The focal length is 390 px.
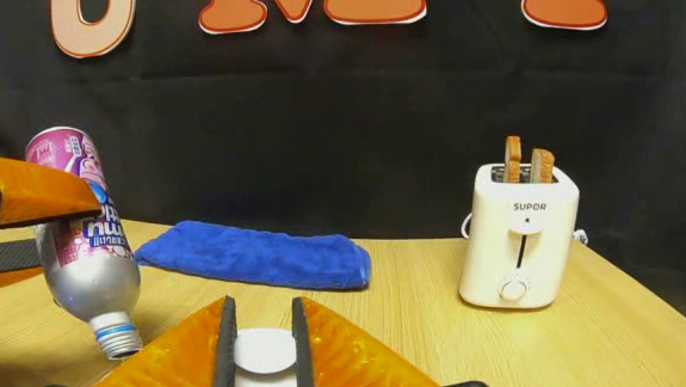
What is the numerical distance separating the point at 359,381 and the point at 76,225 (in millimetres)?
192

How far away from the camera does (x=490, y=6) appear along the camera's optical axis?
1.459 feet

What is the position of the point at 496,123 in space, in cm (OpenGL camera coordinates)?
(22.6, 10.3, -51.4)

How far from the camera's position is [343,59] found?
51.9 cm

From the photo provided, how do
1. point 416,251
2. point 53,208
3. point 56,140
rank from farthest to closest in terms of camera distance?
point 416,251 > point 56,140 > point 53,208

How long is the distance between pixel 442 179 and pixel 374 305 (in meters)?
0.241

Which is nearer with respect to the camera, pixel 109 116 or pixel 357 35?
pixel 357 35

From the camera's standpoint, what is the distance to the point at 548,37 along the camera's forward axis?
0.443 metres

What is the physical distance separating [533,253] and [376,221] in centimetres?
29.6

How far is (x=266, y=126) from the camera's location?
57.4cm

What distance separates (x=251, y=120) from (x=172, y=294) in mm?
320

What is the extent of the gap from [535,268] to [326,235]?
1.168ft

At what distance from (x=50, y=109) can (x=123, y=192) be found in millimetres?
275

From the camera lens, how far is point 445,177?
563 millimetres

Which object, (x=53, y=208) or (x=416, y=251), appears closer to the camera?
(x=53, y=208)

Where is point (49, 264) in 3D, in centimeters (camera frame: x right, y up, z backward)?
(-17.5, -6.0, -18.3)

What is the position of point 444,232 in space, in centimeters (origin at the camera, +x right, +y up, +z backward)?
(16.6, -7.4, -60.7)

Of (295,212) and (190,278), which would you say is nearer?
(190,278)

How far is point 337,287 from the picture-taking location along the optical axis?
46.4 cm

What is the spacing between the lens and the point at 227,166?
607 millimetres

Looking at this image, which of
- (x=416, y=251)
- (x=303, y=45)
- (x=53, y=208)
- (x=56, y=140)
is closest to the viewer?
(x=53, y=208)

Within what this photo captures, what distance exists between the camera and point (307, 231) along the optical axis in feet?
2.065

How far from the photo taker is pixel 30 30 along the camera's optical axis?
0.573m
